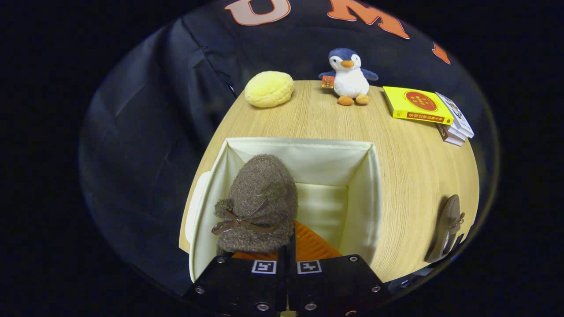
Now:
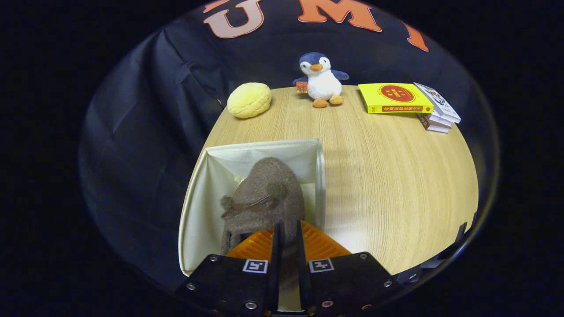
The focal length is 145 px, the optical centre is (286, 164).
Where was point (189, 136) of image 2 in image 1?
[197, 122]
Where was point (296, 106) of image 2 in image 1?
[319, 101]
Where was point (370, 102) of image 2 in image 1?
[396, 106]
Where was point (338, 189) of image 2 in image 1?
hidden
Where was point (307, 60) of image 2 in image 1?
[338, 55]
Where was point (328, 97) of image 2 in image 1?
[354, 96]
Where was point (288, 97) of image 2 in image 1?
[311, 90]
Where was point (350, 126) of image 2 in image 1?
[375, 127]
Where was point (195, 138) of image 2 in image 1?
[203, 124]
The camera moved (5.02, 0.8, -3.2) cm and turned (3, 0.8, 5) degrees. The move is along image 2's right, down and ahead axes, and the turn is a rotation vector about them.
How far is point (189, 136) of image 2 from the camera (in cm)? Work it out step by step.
Match in image 1: (197, 122)
Lens distortion: too large to triangulate
Depth ≈ 77.7 cm
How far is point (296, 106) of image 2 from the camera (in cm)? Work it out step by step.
Match in image 1: (319, 101)
Lens distortion: too large to triangulate
Depth ≈ 47.5 cm
